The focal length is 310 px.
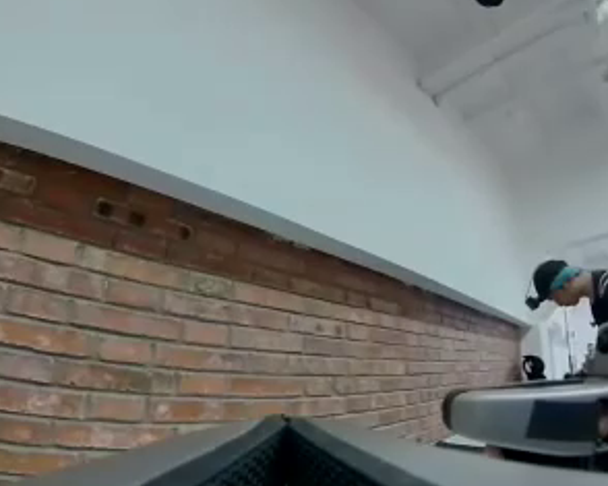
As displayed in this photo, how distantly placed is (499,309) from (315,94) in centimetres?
172.0

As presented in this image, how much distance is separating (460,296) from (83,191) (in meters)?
1.594

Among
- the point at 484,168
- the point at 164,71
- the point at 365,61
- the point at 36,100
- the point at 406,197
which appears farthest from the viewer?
the point at 484,168

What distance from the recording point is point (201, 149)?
667 mm

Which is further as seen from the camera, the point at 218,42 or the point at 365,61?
the point at 365,61

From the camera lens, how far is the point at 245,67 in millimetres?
851

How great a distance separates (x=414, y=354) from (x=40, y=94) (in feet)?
4.822

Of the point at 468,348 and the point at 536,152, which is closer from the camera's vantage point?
the point at 468,348

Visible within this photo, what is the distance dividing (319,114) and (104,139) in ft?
2.316

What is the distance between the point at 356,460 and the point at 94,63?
31.18 inches

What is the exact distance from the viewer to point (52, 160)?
0.561 m

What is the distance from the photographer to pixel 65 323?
500 mm

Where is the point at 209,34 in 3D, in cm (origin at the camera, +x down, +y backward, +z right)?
(-60.9, -79.7, -26.1)

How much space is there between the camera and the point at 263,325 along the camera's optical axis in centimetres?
80.7

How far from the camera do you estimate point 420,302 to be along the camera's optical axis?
1396mm

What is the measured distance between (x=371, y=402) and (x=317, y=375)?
0.281m

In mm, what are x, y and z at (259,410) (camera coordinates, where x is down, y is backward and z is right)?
(424, -720, -109)

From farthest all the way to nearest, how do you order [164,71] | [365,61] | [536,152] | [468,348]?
[536,152], [468,348], [365,61], [164,71]

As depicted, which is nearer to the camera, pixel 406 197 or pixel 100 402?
pixel 100 402

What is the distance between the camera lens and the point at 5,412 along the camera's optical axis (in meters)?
0.372

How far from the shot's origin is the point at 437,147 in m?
1.772

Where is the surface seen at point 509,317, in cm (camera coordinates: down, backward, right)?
(53.4, -209.4, 154.5)

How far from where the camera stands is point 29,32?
45.2 centimetres
